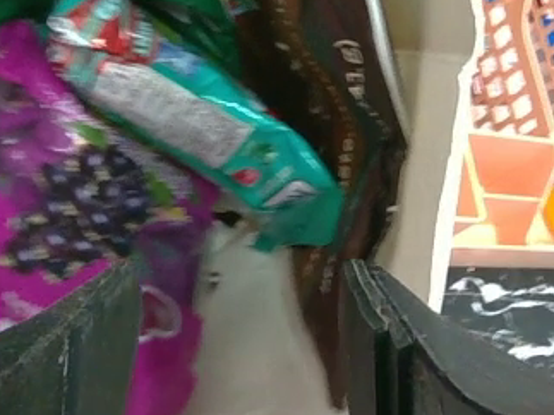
the spot at 357,328 camera distance: 12.7 centimetres
closer: the spot at 18,278 or the spot at 398,83: the spot at 398,83
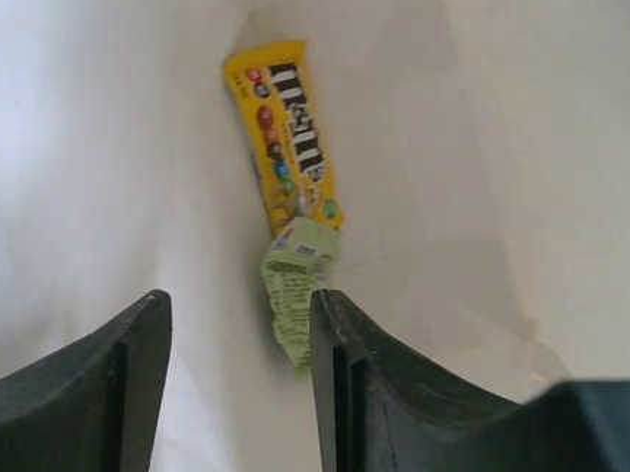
the spot at 111,59 camera distance: 26.0 centimetres
closer: the spot at 76,465 or the spot at 43,0: the spot at 76,465
